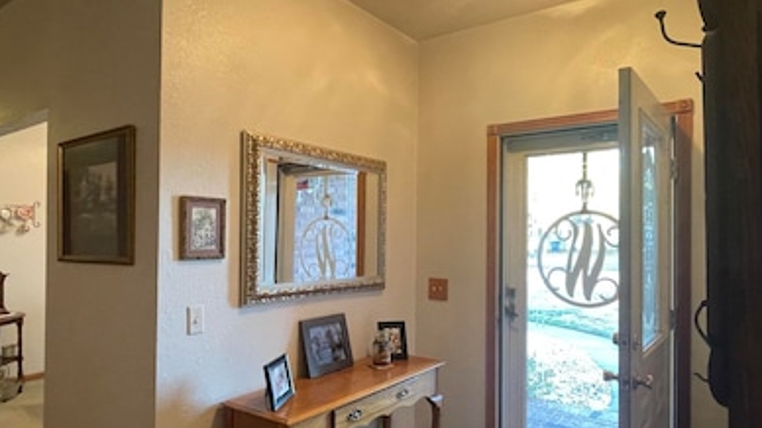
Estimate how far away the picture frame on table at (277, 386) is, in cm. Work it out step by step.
Opposite edges: (273, 358), (283, 407)
Physical span ≈ 19.8 cm
Span in the image = √((283 - 273)² + (407 - 358)²) = 50 px
Focal length ≈ 520 px
Depth = focal length × physical span / span in the image = 520 × 19.8 / 50 = 205.9 cm
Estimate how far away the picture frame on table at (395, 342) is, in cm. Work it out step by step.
Opposite edges: (392, 320), (392, 362)
Physical span ≈ 22.8 cm
Span in the image = 362 - 320 = 42 px
Depth = focal length × physical span / span in the image = 520 × 22.8 / 42 = 282.3 cm
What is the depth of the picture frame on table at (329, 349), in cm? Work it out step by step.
Opposite edges: (319, 316), (329, 374)
Physical span ≈ 28.7 cm
Span in the image = √((329 - 319)² + (374 - 316)²) = 59 px
Depth = focal length × physical span / span in the image = 520 × 28.7 / 59 = 252.9 cm
